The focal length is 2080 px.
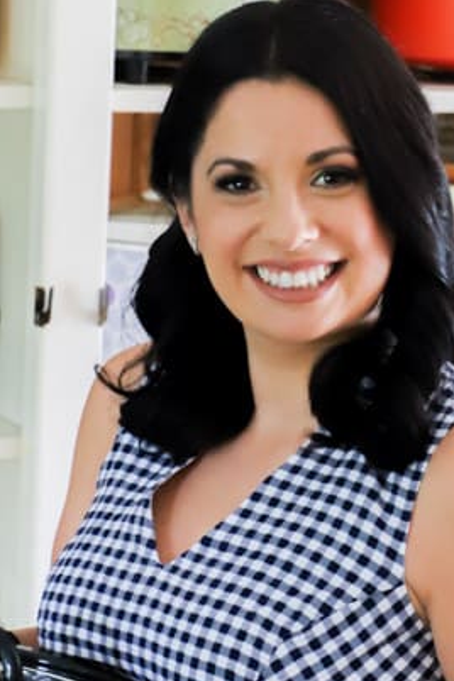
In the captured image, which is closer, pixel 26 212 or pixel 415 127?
pixel 415 127

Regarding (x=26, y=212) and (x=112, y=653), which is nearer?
(x=112, y=653)

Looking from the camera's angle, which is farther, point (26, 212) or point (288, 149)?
point (26, 212)

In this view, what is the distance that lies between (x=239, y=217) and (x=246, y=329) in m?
0.12

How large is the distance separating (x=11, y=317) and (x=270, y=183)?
646mm

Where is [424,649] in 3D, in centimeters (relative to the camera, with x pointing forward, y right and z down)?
(120, 11, 18)

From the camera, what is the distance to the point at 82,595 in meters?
1.29

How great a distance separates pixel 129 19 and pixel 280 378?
61 cm

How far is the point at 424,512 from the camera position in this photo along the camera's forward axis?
1188mm

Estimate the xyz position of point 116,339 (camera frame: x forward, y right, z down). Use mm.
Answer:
(1808, -97, -1)

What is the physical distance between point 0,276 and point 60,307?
112 mm

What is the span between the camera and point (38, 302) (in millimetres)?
1740

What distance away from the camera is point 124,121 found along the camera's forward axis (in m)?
2.05

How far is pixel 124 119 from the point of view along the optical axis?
2.05m

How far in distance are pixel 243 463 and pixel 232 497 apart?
29 mm

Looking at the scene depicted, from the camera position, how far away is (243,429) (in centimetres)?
134

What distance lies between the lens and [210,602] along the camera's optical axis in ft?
4.02

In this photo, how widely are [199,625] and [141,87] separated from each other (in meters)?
0.68

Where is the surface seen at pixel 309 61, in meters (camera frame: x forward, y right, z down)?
(1.20, 0.05, -0.16)

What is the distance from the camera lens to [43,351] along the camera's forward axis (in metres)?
1.74

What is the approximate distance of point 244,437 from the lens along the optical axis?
52.6 inches
